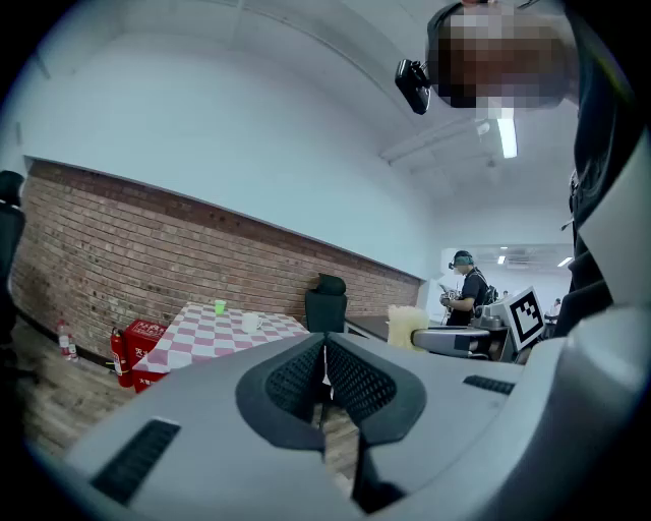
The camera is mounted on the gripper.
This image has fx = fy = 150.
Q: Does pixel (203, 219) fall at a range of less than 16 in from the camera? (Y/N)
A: N
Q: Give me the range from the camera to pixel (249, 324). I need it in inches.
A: 30.4
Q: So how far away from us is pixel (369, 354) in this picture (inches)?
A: 3.0
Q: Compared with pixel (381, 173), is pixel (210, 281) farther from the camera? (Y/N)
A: N
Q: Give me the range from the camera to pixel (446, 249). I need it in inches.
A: 102.3
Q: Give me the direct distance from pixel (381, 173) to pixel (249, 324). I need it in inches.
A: 83.7
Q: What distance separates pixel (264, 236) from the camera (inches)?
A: 46.5
